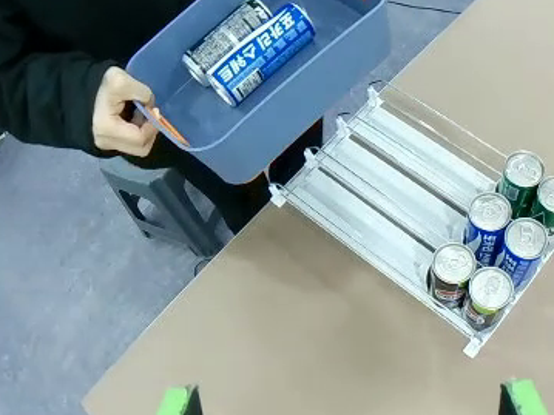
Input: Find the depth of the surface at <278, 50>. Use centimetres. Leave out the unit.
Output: 64.3
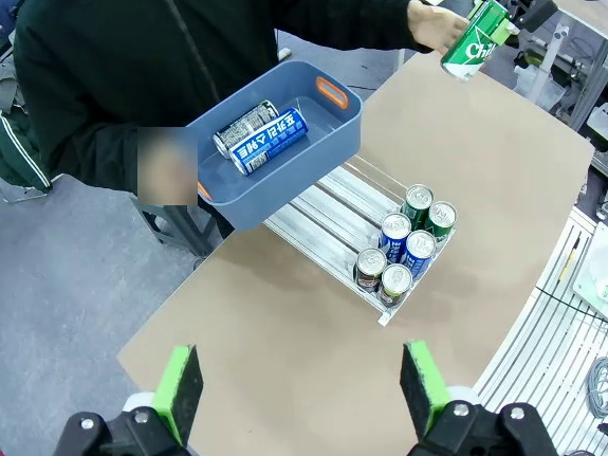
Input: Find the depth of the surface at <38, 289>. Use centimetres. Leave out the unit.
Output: 180.0
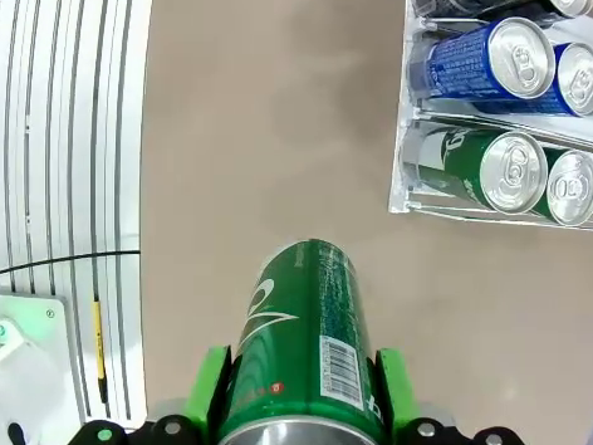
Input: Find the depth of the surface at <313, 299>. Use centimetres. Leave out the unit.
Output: 15.0
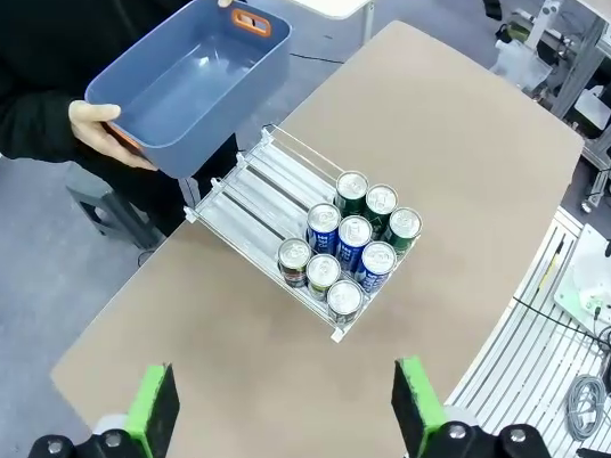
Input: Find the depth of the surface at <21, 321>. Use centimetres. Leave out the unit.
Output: 156.3
